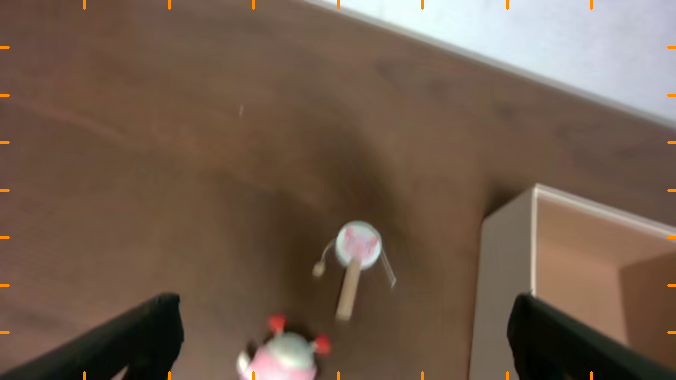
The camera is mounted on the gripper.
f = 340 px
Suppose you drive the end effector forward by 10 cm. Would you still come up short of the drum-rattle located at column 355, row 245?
Yep.
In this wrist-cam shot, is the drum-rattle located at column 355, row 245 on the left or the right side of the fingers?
Right.
